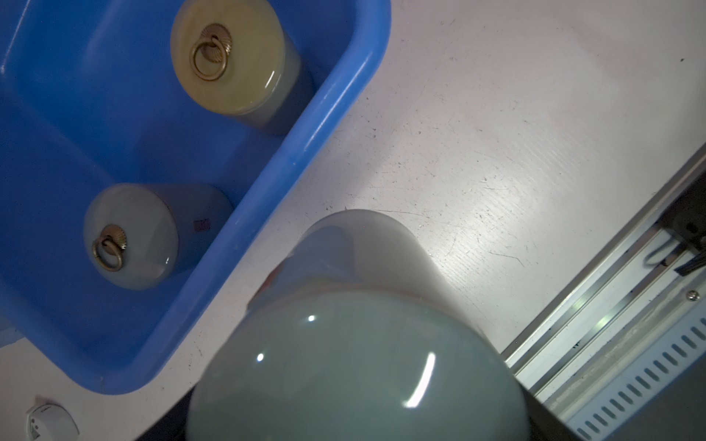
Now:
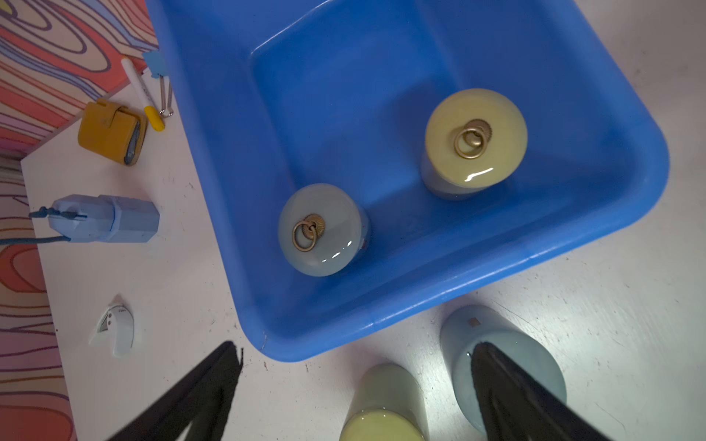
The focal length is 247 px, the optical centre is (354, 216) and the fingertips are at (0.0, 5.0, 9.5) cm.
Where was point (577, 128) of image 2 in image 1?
out of view
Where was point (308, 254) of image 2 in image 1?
[123, 271]
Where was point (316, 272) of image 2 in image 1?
[141, 284]
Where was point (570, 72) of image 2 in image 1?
out of view
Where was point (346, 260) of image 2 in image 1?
[166, 258]
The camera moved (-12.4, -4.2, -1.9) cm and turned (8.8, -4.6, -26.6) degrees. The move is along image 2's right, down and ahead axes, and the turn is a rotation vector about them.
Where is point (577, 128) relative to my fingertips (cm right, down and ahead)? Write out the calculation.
Match in image 1: out of view, so can't triangulate
Depth by eye ≈ 18.3 cm
Right of the camera ≈ 16.6 cm
Down from the camera ≈ -6.1 cm
Offset = (right, down, depth) − fingertips = (16.6, -6.1, 18.3) − (0.0, 5.0, 9.5) = (16.6, -11.1, 8.8) cm
Would the fingertips close on that exact spot? no
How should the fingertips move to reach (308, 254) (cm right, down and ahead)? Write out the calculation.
Match in image 1: (123, 271)
Lens distortion: small
Corrected for the turn = (123, 271) rotated by (-8.8, 4.6, 26.6) degrees = (146, 205)
Shift in x = 146 − 308 = -162 px
Pixels from centre = 146 − 354 = -208 px
Depth = (focal length × move right − pixels from centre × move ahead) ÷ shift = (247 × (-12.4) − (-208) × (-1.9)) ÷ (-162) = (-3062.8 − 395.2) ÷ (-162) = -3458 ÷ (-162) = 21.3 cm
Right of the camera ≈ -3.9 cm
Down from the camera ≈ 3.1 cm
Offset = (right, down, depth) − fingertips = (-3.9, 3.1, 21.3) − (0.0, 5.0, 9.5) = (-3.9, -1.9, 11.8) cm
Would the fingertips close on that exact spot? no
